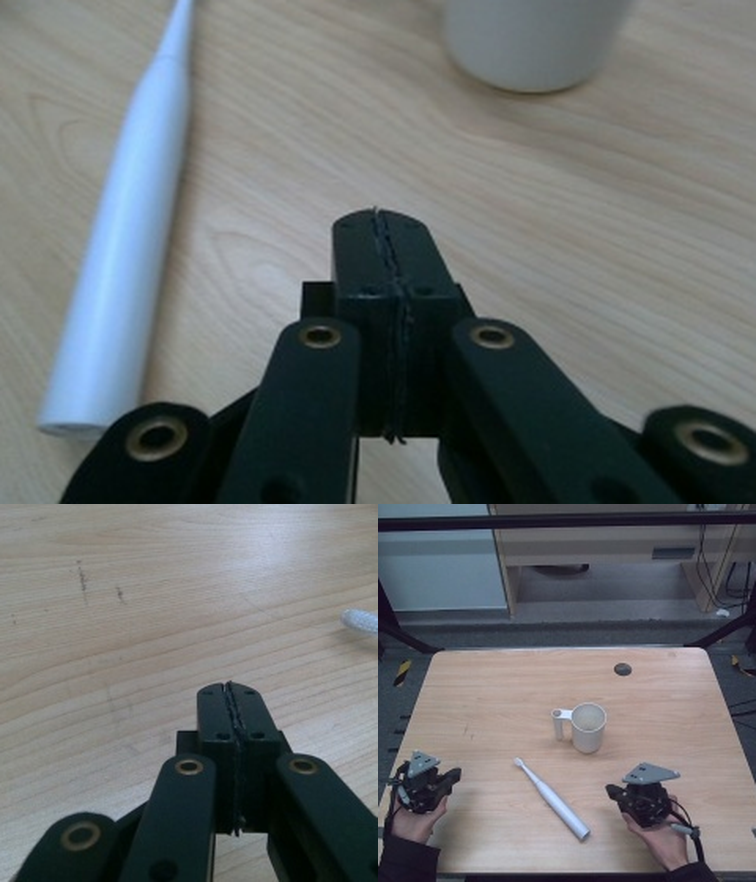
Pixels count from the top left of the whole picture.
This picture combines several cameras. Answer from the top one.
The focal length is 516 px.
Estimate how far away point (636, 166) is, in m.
0.183
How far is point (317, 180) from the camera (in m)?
0.193
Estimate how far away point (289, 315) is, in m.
0.165
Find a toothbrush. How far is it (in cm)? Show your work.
Pixel: (131, 240)
Edges: (104, 189), (174, 209)
Apparent size = sqrt((174 - 104)^2 + (209 - 189)^2) = 73 px
Physical size: about 2.4 cm
Depth = focal length * physical size / apparent size = 516 * 2.4 / 73 = 17.0 cm
